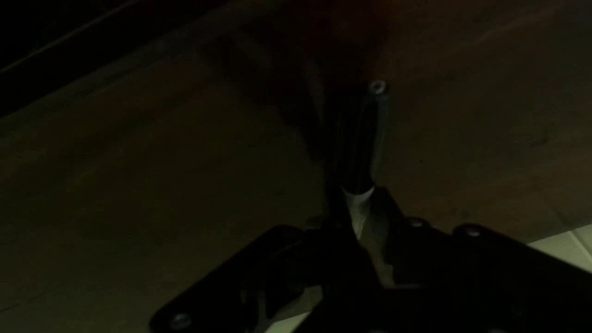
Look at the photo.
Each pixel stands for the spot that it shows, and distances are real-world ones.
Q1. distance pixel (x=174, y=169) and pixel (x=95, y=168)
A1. ~3.3 cm.

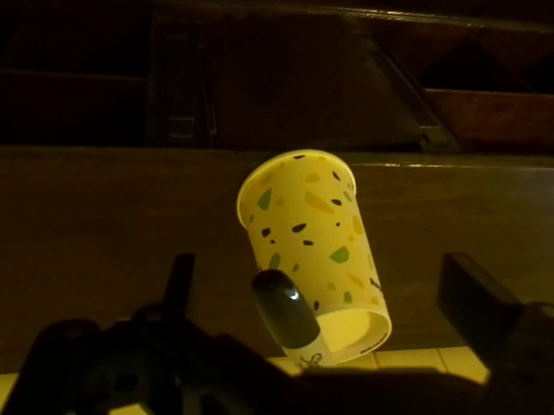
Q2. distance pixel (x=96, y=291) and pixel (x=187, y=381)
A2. ~29.0 cm.

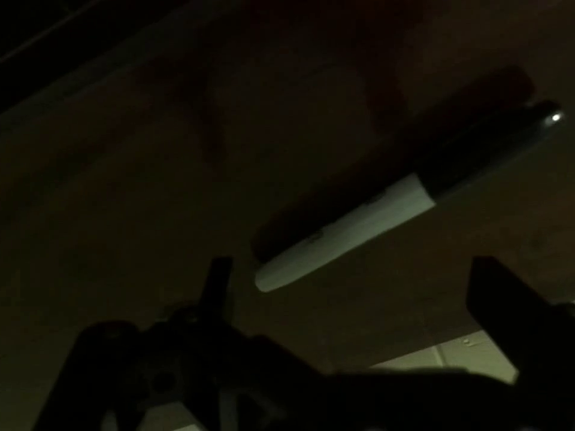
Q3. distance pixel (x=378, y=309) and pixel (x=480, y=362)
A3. ~10.4 cm.

